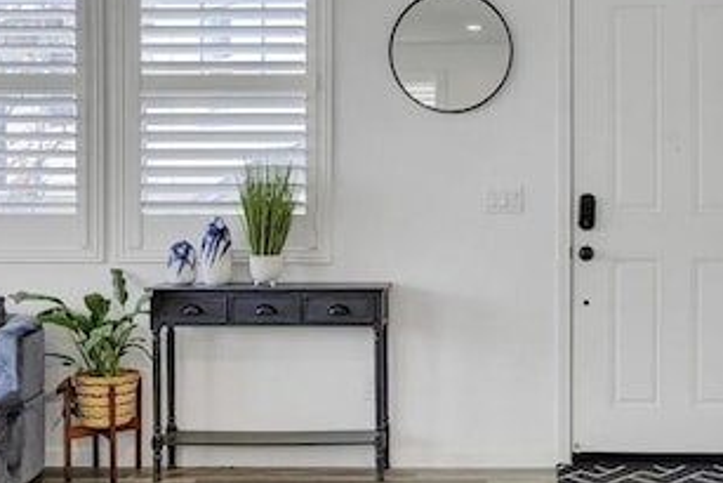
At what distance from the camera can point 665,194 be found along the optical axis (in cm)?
408

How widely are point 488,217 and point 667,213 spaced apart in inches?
30.4

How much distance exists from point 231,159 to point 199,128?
7.6 inches

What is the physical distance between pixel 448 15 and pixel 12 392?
2.30m

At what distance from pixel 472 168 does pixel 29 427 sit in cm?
206

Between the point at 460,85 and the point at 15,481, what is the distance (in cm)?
235

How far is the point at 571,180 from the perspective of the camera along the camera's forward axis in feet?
13.6

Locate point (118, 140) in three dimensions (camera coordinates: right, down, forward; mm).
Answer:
(-1033, -442, 4414)

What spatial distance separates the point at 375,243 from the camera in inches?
168

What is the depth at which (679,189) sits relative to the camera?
4.07 meters

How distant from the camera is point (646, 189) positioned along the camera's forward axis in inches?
161

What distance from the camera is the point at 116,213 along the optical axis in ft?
14.5

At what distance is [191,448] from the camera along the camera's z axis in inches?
174

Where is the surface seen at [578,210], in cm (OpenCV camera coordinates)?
(93, -13, 414)

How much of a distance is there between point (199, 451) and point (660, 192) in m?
2.29

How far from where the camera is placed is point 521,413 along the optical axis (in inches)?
167

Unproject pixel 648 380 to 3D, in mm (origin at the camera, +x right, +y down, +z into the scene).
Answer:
(1234, 600, 4120)

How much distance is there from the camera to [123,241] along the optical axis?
4.43 meters
